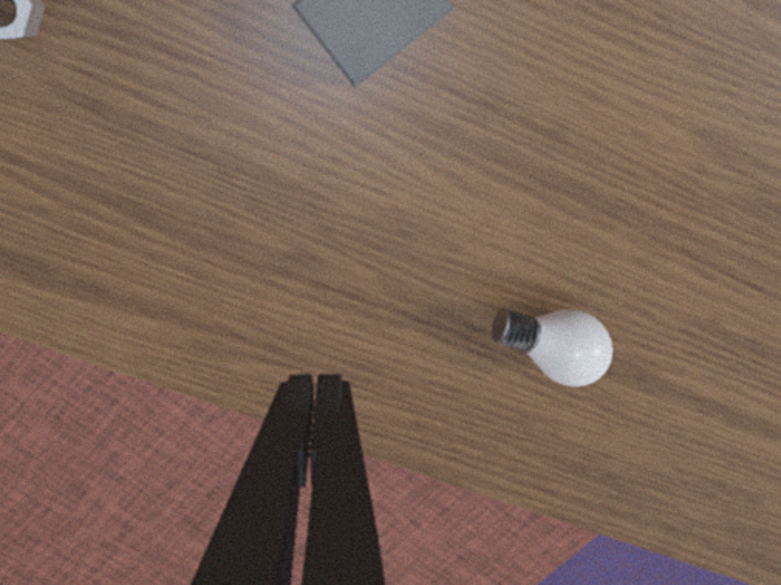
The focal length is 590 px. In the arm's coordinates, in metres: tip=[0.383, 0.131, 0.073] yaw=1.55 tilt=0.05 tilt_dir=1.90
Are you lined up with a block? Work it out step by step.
Block: at (373, 5)
Spot straight below the gripper: (318, 244)
Offset right in the picture ≈ 0.019 m
Offset up in the picture ≈ 0.088 m
Picture right, in the arm's axes = (cos(yaw), sin(yaw)) = (cos(1.55), sin(1.55)) = (0.021, 1.000)
Picture up, in the arm's axes = (-sin(yaw), cos(yaw)) = (-1.000, 0.021)
Move = offset right · picture right + offset up · picture up = 0.019 · (0.021, 1.000) + 0.088 · (-1.000, 0.021) = (-0.088, 0.021) m
Goal = tip + move = (0.383, 0.131) + (-0.088, 0.021) = (0.295, 0.152) m
Distance to move = √((-0.088)² + 0.021²) = 0.090 m
Lined up (within 0.02 m)? 0.090 ≥ 0.02, so no
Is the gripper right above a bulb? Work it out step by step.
Bulb: at (559, 342)
Spot straight below the gripper: (318, 244)
Offset right in the picture ≈ 0.090 m
Offset up in the picture ≈ -0.033 m
Picture right, in the arm's axes = (cos(yaw), sin(yaw)) = (cos(1.55), sin(1.55)) = (0.021, 1.000)
Picture up, in the arm's axes = (-sin(yaw), cos(yaw)) = (-1.000, 0.021)
Move = offset right · picture right + offset up · picture up = 0.090 · (0.021, 1.000) + (-0.033) · (-1.000, 0.021) = (0.035, 0.089) m
Goal = tip + move = (0.383, 0.131) + (0.035, 0.089) = (0.418, 0.220) m
Distance to move = √(0.035² + 0.089²) = 0.096 m
Lined up (within 0.02 m)? 0.096 ≥ 0.02, so no
